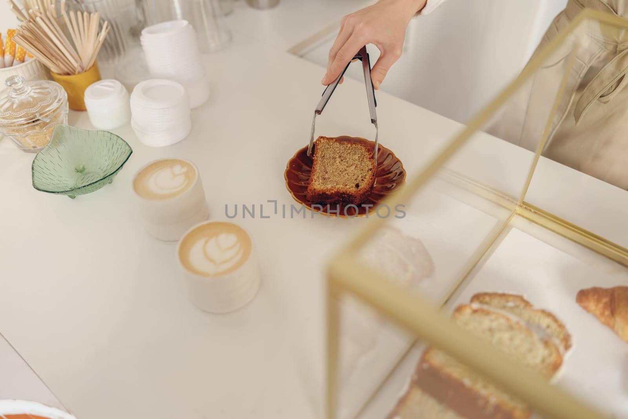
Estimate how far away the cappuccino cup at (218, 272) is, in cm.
60.4
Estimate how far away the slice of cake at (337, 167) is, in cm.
74.9
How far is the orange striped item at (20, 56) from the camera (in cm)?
92.7
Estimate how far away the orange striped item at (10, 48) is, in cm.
92.0
